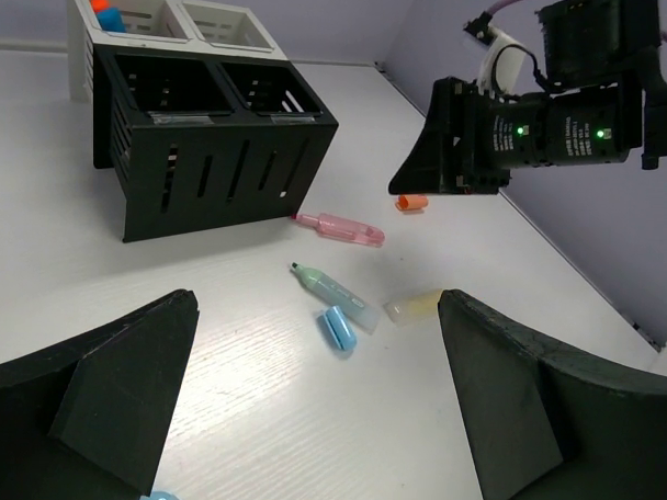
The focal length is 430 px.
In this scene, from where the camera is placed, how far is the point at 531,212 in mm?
763

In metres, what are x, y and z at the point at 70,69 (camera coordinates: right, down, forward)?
(-0.277, -0.190, 0.449)

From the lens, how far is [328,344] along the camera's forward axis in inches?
15.71

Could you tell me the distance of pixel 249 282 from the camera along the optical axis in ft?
1.343

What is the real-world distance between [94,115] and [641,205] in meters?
0.723

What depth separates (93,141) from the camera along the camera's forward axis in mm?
404

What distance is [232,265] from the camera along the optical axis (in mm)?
414

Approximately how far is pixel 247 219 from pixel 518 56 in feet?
0.984

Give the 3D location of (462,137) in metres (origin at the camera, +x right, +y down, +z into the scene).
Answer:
(0.113, -0.099, 0.376)

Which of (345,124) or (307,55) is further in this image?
(307,55)

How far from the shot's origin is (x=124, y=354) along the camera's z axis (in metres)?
0.099

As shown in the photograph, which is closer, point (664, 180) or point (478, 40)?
point (478, 40)

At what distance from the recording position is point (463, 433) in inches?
15.49

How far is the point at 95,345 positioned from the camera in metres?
0.093

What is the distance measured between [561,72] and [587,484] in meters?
0.309

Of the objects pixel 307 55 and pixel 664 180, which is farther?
pixel 307 55

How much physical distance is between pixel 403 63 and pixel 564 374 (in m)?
0.927

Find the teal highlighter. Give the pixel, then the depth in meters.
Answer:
(332, 294), 0.427 meters
